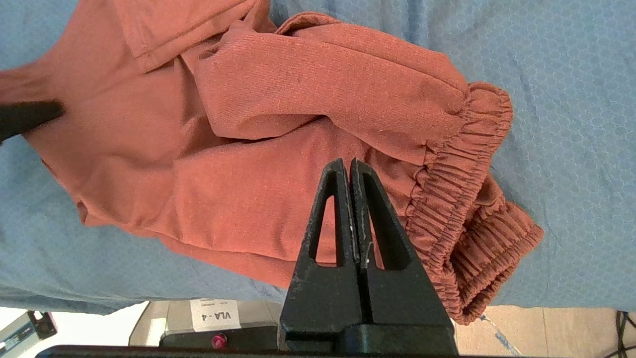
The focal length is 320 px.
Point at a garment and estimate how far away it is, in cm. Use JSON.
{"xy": [217, 102], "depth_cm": 20.6}
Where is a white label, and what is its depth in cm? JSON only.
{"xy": [215, 312], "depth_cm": 66.8}
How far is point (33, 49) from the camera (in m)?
0.342
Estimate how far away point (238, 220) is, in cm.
26.1
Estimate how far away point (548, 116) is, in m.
0.249
